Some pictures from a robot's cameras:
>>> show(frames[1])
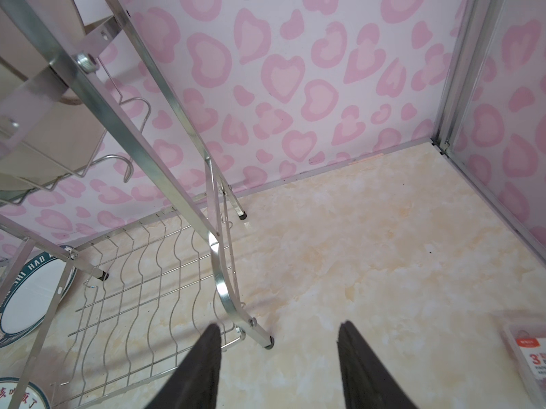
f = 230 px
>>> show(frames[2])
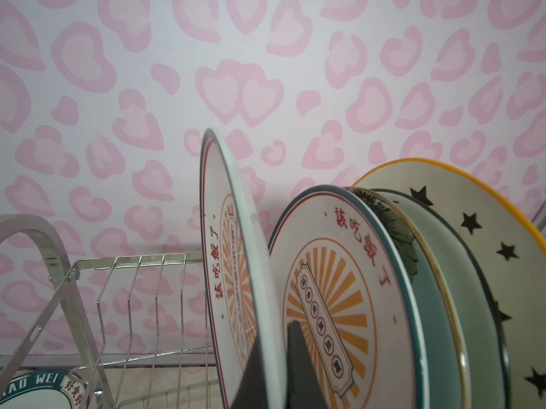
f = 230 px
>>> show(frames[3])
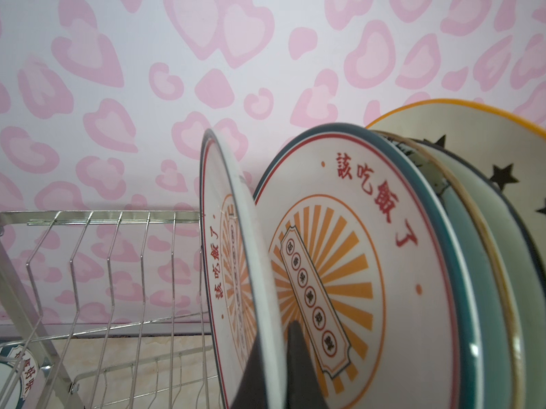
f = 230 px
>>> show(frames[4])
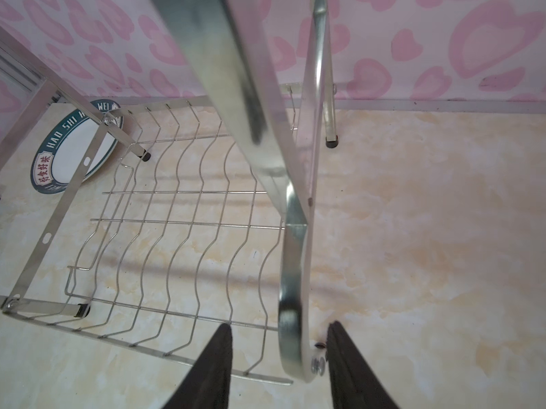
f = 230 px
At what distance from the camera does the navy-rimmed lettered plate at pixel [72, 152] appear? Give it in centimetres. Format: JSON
{"result_cm": 45}
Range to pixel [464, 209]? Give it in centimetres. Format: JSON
{"result_cm": 23}
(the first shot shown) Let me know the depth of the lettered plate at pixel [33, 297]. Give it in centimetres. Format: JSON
{"result_cm": 49}
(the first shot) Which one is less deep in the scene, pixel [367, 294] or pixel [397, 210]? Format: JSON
{"result": "pixel [367, 294]"}
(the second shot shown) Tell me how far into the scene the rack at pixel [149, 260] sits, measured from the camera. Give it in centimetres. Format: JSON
{"result_cm": 26}
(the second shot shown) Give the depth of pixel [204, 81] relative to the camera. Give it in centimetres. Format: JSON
{"result_cm": 31}
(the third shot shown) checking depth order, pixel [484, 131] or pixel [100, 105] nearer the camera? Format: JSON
{"result": "pixel [484, 131]"}
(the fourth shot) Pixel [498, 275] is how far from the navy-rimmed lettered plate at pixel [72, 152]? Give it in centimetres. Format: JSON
{"result_cm": 66}
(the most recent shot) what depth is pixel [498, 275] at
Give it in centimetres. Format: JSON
{"result_cm": 20}
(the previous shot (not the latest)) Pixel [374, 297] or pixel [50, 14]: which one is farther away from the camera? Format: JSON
{"result": "pixel [50, 14]"}
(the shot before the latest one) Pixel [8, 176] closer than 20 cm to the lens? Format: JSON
{"result": false}
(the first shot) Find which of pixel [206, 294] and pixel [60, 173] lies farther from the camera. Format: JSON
{"result": "pixel [206, 294]"}
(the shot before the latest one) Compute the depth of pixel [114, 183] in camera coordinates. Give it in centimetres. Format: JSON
{"result_cm": 33}
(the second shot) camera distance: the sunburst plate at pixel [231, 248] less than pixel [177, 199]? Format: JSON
{"result": true}
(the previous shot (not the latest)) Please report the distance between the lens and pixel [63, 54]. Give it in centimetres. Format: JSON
{"result_cm": 26}
